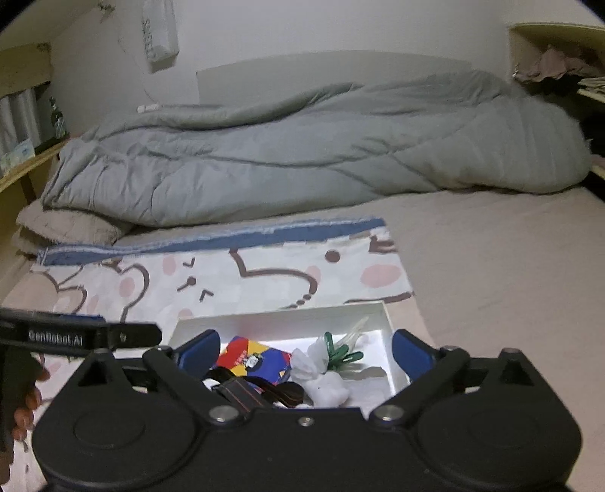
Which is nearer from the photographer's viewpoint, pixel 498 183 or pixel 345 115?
pixel 498 183

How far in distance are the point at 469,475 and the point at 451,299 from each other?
405mm

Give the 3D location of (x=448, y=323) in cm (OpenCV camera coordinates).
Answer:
(19.7, 8.5, 35.8)

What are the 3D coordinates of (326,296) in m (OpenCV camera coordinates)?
(0.027, 0.051, 0.425)

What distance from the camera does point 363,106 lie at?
78.7 centimetres

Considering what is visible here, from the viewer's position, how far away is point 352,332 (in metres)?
0.345

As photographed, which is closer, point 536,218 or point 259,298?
point 259,298

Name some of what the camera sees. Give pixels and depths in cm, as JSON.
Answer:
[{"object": "green clips", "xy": [340, 354], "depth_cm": 28.5}, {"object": "box", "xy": [282, 316], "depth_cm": 34.5}, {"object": "white bag", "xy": [323, 379], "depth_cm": 26.2}]

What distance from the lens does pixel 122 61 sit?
810mm

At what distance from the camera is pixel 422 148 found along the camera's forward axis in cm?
61.5

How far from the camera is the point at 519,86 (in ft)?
2.711

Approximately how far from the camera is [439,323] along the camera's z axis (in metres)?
0.360

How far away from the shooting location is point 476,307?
368 millimetres

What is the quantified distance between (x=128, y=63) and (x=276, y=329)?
4.351ft

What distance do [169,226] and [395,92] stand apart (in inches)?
32.17

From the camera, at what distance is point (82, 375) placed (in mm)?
60

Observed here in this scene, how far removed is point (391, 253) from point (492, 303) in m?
0.185

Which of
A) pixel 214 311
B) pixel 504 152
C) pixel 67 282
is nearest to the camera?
pixel 214 311
